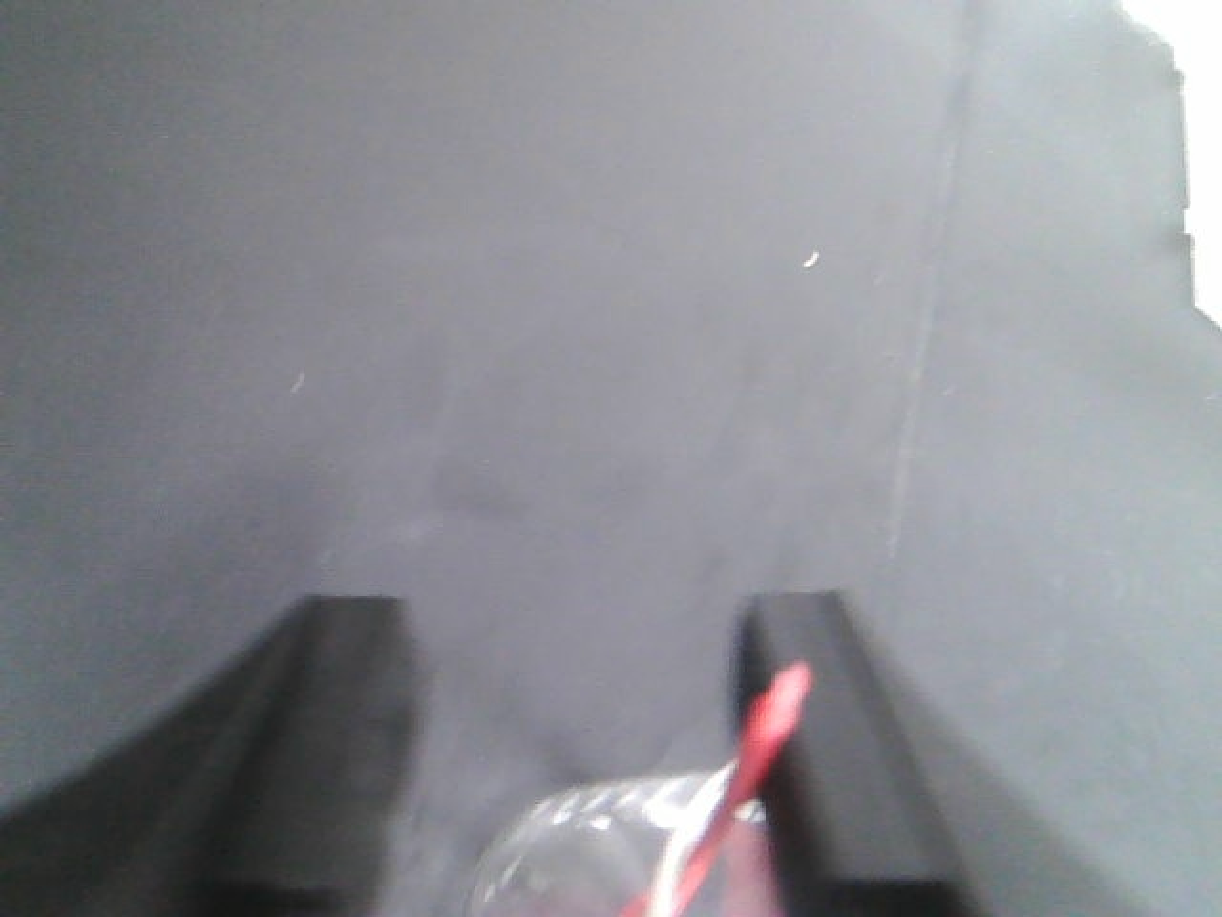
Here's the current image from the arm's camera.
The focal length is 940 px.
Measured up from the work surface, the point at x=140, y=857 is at 118mm.
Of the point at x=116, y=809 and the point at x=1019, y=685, the point at x=1019, y=685 is lower.
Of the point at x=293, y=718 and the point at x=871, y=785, the point at x=871, y=785 is higher.
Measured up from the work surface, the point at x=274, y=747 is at 107mm.
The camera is 192mm above the work surface.
